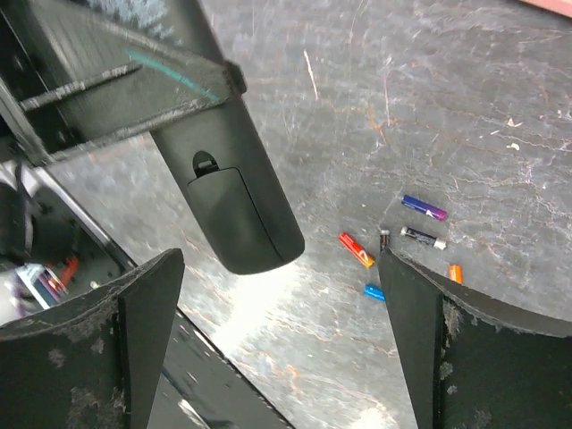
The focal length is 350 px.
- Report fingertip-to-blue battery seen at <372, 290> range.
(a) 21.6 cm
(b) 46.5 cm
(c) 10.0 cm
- a
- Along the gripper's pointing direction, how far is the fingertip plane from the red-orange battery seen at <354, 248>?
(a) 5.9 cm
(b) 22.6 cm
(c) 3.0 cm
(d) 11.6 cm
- d
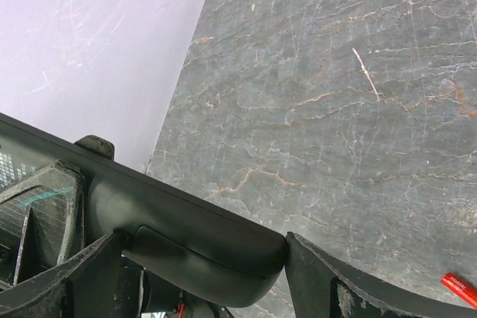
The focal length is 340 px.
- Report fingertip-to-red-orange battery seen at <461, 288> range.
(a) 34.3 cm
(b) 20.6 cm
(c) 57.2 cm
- b
